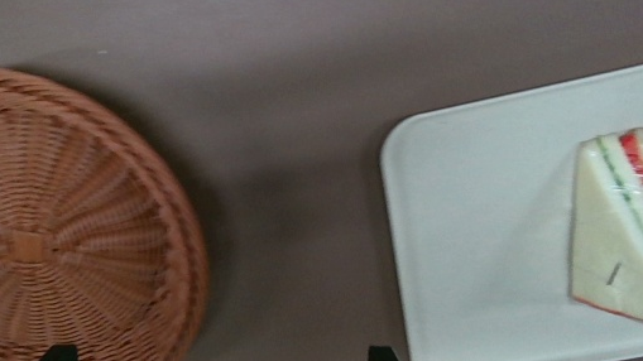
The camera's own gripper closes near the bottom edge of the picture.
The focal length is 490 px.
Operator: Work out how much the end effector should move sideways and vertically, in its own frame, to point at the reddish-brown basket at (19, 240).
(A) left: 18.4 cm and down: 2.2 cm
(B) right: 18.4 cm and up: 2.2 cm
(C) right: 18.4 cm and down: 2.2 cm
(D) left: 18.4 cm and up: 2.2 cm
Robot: (A)
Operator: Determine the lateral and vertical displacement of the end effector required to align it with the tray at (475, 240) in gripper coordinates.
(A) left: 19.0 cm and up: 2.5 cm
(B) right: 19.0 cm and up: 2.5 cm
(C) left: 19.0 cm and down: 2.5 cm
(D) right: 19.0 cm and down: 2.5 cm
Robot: (D)
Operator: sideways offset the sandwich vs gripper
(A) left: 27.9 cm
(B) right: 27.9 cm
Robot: (B)
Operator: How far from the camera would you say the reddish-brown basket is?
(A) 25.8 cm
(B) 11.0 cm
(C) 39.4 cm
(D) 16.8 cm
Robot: (C)
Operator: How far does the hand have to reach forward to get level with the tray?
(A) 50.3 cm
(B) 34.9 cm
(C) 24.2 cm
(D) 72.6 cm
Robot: (C)
